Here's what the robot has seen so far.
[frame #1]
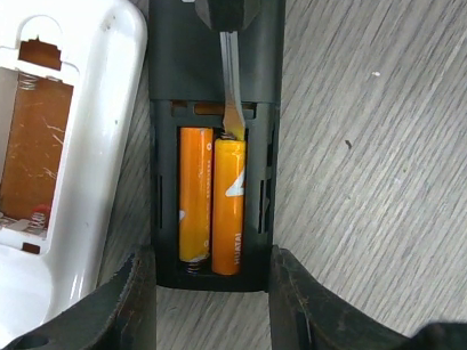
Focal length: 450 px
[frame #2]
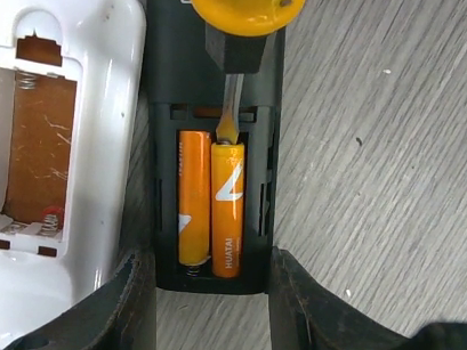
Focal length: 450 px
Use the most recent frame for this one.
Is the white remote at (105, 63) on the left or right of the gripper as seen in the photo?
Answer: left
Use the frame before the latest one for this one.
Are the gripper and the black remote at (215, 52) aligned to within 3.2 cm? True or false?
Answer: false
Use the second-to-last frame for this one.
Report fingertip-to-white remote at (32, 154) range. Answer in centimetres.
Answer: 6.6 cm
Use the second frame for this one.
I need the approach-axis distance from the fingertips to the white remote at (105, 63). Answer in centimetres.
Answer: 2.5 cm
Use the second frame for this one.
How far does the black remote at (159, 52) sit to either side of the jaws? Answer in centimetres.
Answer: 1.5 cm left
